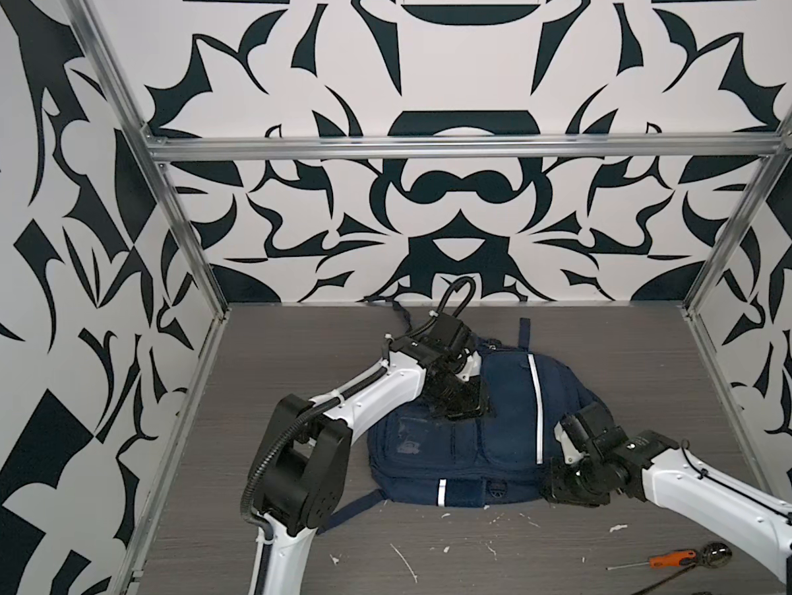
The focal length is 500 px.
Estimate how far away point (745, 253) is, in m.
1.101
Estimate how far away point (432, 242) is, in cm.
115.7
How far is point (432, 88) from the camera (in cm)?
89.6
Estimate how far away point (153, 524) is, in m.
0.920
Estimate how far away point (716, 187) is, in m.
1.052
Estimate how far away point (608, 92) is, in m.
0.899
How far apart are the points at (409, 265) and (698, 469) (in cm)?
80.4
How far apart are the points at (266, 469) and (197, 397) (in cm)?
74.2
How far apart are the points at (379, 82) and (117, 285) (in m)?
0.592
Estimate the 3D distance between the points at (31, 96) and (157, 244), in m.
0.374
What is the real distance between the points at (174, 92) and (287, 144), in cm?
20.3
